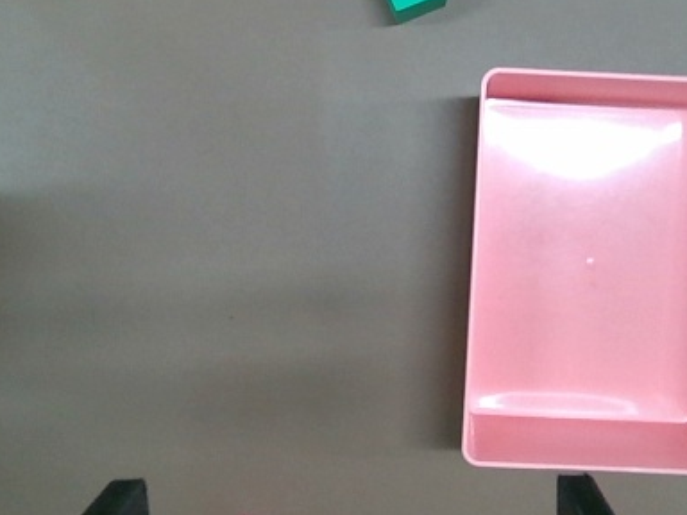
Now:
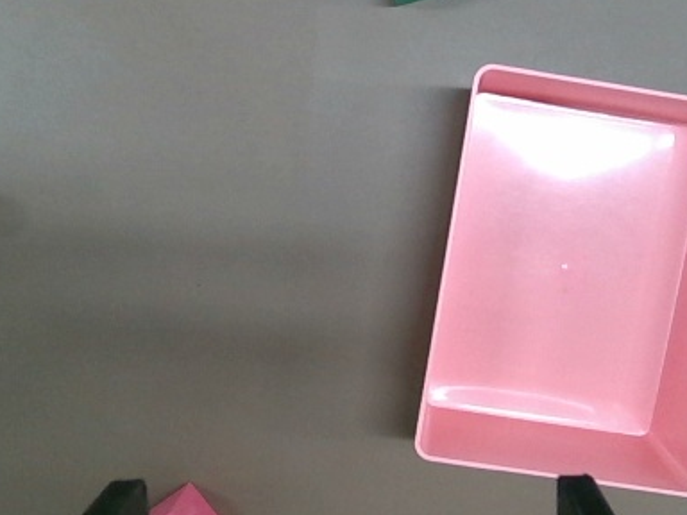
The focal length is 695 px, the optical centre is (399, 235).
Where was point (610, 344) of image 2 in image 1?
[645, 333]
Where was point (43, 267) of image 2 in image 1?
[78, 316]
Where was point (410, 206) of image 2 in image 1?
[431, 218]
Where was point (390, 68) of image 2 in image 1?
[397, 85]
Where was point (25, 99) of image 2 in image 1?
[46, 154]
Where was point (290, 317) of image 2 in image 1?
[324, 340]
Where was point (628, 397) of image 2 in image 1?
[669, 386]
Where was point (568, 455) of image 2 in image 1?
[615, 447]
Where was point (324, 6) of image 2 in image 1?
[327, 32]
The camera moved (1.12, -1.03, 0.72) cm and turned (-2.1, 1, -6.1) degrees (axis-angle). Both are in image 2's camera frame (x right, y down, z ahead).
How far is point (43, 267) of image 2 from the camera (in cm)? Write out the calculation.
Same point in image 1: (78, 316)
Lens distortion: small
With the camera's turn undone = (78, 316) rotated by (2.1, -1, 6.1) degrees = (59, 256)
Disparity in x = 59 − 43 = 16 px
Pixels from centre = 59 − 399 = -340 px
Depth = (focal length × move right − pixels from centre × move ahead) / disparity = (695 × 1.12 − (-340) × 0.72) / 16 = (778.4 − (-244.8)) / 16 = 1023.2 / 16 = 64.0 cm
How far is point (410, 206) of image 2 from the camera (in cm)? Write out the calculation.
Same point in image 1: (431, 218)
Lens distortion: small
With the camera's turn undone = (431, 218) rotated by (2.1, -1, 6.1) degrees = (422, 195)
Disparity in x = 422 − 410 = 12 px
Pixels from centre = 422 − 399 = 23 px
Depth = (focal length × move right − pixels from centre × move ahead) / disparity = (695 × 1.12 − 23 × 0.72) / 12 = (778.4 − 16.56) / 12 = 761.84 / 12 = 63.5 cm
